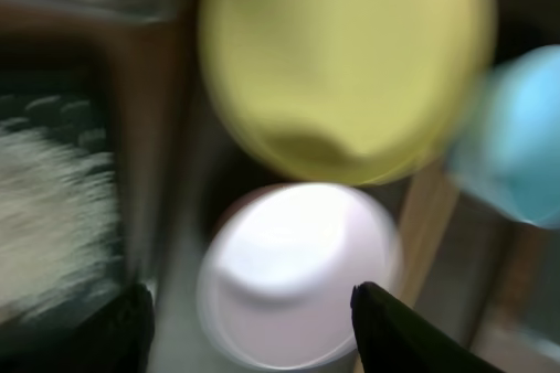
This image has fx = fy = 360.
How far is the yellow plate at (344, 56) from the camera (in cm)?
24.4
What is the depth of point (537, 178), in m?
0.277
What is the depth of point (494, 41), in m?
0.269
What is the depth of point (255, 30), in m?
0.217
